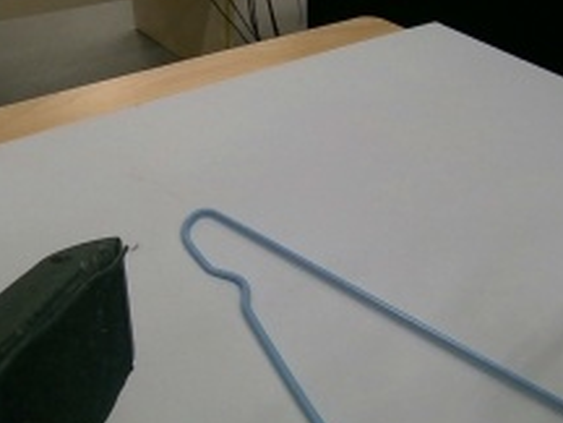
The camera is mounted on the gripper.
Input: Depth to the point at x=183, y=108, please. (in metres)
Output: The estimated depth of the point at x=183, y=108 from the camera is 0.485 meters.
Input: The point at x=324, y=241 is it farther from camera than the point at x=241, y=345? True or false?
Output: True.
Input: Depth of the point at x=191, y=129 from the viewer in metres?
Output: In camera coordinates, the point at x=191, y=129 has a depth of 0.458 meters.
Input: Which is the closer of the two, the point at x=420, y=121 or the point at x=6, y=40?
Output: Out of the point at x=420, y=121 and the point at x=6, y=40, closest to the camera is the point at x=420, y=121.
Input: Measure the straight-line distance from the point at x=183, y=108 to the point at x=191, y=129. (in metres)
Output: A straight line from the point at x=183, y=108 to the point at x=191, y=129 would be 0.036 meters long.
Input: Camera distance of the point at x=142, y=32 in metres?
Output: The point at x=142, y=32 has a depth from the camera of 2.076 meters.
